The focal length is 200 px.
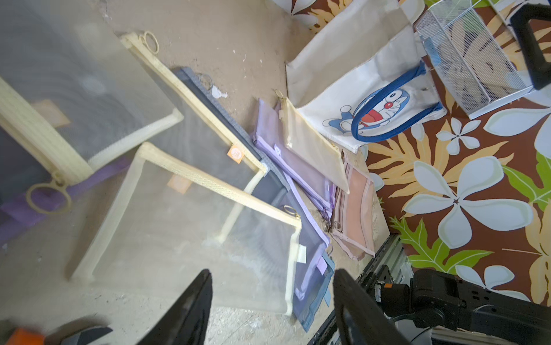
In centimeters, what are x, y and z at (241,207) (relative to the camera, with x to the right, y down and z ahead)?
(-4.3, 4.0, 24.5)

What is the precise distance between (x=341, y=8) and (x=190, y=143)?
0.735 meters

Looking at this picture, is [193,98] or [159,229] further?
[193,98]

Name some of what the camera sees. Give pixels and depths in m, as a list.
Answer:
- large cream-trimmed pouch (192, 233): 0.222 m

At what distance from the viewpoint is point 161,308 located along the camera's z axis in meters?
0.184

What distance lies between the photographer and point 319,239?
0.342m

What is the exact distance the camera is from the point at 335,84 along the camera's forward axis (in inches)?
14.75

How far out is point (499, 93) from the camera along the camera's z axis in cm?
50.7

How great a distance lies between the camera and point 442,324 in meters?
0.357

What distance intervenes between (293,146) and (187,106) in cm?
17.7

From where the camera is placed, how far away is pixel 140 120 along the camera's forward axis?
0.190 meters

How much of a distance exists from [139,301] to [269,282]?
15.2 cm

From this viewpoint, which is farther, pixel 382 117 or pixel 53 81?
pixel 382 117

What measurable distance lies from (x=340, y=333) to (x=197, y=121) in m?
0.238

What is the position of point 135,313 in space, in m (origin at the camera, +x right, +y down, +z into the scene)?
(-0.121, 0.114, 0.171)

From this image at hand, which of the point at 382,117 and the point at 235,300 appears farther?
the point at 382,117

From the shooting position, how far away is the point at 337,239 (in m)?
0.414

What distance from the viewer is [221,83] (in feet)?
1.045
